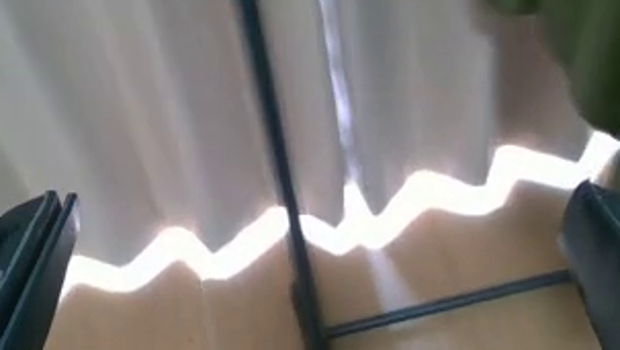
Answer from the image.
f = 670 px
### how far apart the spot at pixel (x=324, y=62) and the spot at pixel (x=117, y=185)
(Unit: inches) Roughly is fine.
15 in.

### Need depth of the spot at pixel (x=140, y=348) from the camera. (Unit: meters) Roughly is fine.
1.01 m.

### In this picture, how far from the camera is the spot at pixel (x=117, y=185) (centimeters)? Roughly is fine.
103 cm.

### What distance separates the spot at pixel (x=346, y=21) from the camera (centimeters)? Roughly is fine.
91 cm.

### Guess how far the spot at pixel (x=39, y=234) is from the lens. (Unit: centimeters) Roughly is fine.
17 cm.

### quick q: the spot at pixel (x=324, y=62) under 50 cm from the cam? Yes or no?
No.

